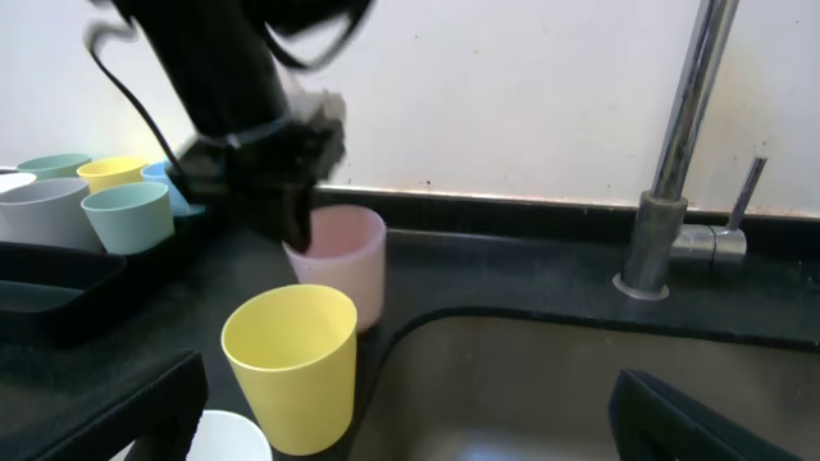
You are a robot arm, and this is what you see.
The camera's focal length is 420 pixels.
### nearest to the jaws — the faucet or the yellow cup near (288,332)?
the yellow cup

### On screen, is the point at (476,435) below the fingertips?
yes

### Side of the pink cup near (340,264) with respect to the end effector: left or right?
left

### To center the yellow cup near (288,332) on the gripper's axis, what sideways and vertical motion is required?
left by 8.3 cm, down by 11.4 cm

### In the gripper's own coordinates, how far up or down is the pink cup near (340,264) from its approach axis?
down by 8.8 cm

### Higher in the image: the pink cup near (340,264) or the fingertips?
the pink cup near (340,264)

